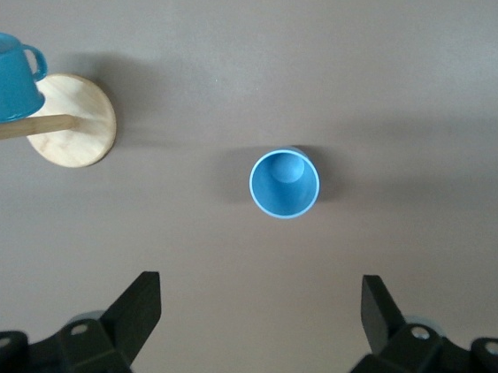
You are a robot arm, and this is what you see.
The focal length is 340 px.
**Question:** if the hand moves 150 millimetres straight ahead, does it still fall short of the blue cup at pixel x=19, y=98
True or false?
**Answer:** True.

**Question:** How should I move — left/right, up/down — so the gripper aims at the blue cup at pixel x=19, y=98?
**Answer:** Left 262 millimetres; up 114 millimetres.

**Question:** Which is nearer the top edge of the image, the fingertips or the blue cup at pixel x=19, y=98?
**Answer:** The blue cup at pixel x=19, y=98.

